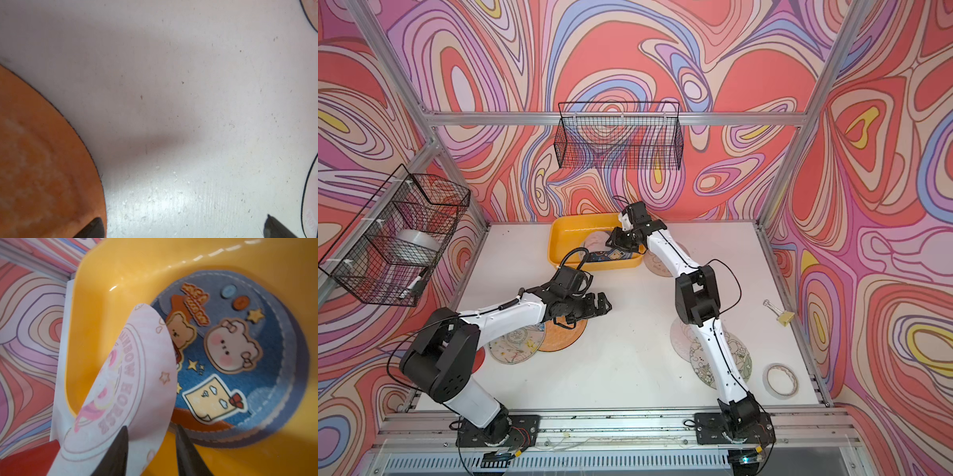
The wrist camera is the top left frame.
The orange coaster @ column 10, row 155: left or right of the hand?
left
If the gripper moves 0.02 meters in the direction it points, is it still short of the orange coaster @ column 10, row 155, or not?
nope
